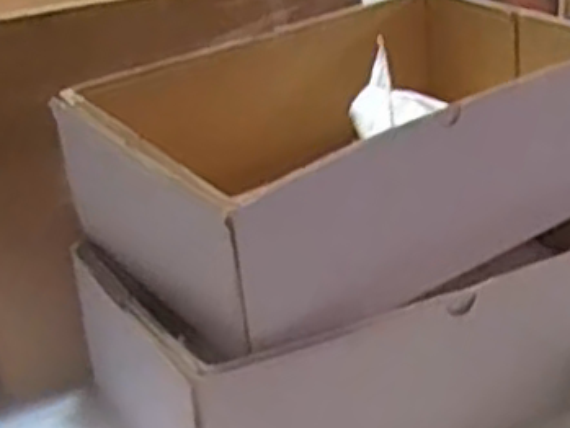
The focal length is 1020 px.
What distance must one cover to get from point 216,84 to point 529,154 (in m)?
0.201

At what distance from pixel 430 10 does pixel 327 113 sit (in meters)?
0.125

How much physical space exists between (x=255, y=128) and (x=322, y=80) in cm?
6.2

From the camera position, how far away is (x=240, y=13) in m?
0.692

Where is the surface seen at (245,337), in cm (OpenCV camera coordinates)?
(-1.9, 5.9, 50.1)

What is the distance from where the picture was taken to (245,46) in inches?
26.10

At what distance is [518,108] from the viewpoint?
57.0cm

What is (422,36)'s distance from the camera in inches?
28.87

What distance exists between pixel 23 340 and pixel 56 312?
1.01 inches

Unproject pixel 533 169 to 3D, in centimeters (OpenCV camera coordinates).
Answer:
(14.3, -2.6, 58.0)

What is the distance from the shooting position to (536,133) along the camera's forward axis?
57.6 centimetres

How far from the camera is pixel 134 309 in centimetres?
56.3

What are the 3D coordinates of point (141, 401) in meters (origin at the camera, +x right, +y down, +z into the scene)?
(-0.083, 0.108, 0.607)

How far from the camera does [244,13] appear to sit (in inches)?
27.28

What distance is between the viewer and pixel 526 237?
0.585m

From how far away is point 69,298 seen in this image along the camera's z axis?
66.5 cm

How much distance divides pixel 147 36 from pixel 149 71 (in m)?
0.044

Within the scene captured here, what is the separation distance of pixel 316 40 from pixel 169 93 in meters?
0.118
